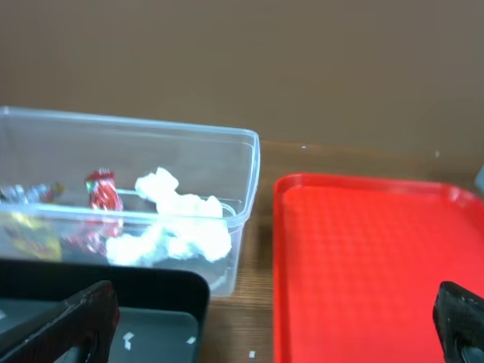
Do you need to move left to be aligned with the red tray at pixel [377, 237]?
no
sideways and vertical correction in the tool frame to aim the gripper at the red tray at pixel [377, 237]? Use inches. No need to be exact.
5 inches right / 6 inches down.
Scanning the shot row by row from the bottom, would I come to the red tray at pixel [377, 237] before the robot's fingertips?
No.
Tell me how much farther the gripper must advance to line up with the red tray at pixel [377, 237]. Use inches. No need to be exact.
10 inches forward.
